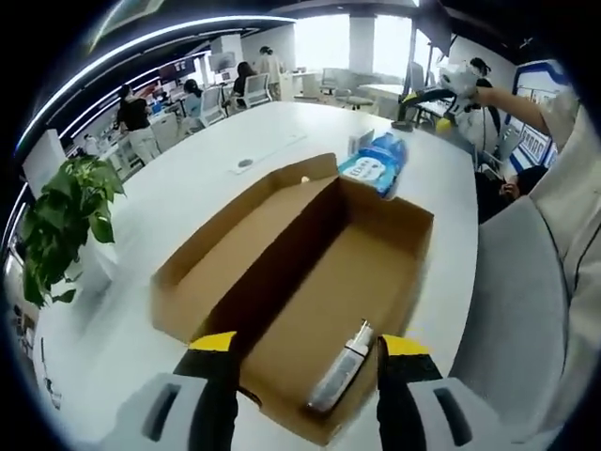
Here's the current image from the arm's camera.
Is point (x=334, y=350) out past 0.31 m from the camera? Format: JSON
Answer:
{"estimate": false}
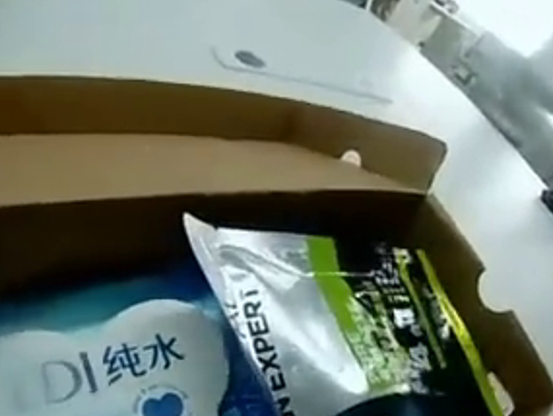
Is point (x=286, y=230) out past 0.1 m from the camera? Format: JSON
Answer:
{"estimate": true}
